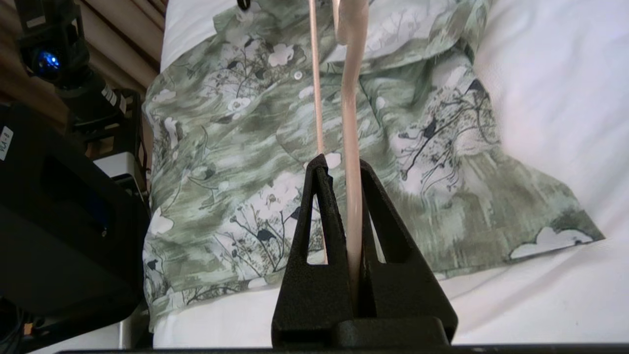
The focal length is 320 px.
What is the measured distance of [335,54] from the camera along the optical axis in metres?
0.41

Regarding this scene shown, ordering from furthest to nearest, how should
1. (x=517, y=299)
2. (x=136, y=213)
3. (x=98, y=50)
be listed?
1. (x=98, y=50)
2. (x=136, y=213)
3. (x=517, y=299)

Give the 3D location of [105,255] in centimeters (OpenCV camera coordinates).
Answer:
(-27.1, 10.0, 40.6)

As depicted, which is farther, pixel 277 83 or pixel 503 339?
pixel 277 83

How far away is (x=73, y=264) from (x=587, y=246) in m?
0.49

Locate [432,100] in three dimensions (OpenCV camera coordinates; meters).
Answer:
(0.104, -0.069, 0.286)

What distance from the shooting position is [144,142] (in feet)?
2.13

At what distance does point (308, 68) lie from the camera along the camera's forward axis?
0.42 meters

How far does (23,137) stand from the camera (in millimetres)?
332

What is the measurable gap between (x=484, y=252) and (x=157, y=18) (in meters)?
1.52

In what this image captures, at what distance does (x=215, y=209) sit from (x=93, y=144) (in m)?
0.43

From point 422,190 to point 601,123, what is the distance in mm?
147

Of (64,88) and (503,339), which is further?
(64,88)

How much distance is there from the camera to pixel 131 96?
0.70 metres

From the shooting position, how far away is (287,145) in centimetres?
36.9

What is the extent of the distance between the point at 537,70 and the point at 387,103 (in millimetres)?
140

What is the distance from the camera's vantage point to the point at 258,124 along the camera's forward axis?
395mm

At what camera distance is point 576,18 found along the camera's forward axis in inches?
12.00

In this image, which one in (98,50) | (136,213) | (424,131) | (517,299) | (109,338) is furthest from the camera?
(98,50)

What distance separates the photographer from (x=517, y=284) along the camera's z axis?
8.52 inches

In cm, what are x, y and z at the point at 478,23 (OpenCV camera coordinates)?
(14.6, -13.9, 28.6)

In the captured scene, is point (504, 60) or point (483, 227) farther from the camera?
point (504, 60)

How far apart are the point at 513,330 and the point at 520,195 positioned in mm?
91
